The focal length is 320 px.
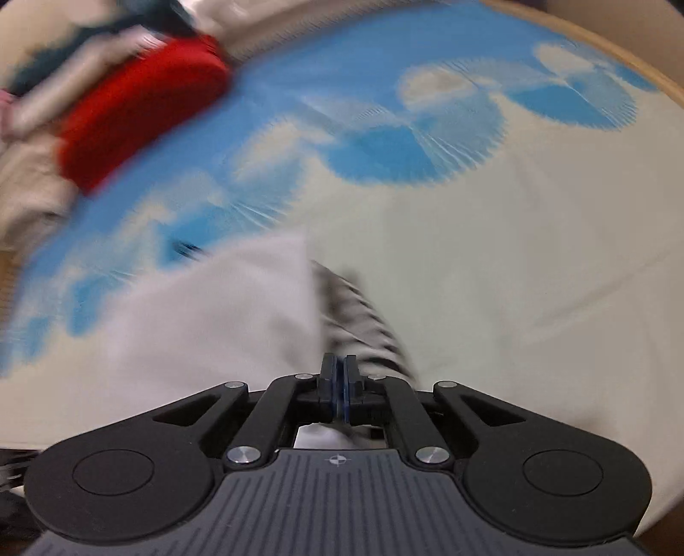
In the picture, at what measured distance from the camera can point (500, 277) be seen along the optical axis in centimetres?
23.9

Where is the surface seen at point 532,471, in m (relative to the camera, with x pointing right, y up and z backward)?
(0.038, -0.036, -0.047)

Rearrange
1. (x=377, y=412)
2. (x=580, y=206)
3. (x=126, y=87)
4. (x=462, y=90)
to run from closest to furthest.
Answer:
(x=377, y=412)
(x=580, y=206)
(x=462, y=90)
(x=126, y=87)

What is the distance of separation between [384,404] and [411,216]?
247 millimetres

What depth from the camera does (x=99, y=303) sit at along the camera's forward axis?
440 mm

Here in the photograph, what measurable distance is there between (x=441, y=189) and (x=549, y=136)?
17.6 centimetres

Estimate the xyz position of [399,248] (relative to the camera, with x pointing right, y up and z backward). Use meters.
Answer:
(0.055, 0.036, -0.290)

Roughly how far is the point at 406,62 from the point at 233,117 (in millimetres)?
393

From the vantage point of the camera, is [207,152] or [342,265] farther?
[207,152]

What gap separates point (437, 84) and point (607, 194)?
1.076ft

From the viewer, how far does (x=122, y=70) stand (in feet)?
1.947

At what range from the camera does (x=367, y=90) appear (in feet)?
1.578

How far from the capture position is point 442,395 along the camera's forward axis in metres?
0.085

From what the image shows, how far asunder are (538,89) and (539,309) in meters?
0.383

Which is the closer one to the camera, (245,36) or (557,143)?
(557,143)

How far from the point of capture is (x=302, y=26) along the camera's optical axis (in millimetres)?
913

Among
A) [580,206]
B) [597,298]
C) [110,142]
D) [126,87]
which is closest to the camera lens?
[597,298]

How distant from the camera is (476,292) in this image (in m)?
0.241

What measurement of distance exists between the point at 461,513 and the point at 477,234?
265mm

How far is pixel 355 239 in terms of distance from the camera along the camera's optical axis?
313 mm

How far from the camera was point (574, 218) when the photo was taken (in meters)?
0.239

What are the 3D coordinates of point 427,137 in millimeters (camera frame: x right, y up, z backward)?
(111, 190, -363)

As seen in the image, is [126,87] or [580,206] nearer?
[580,206]
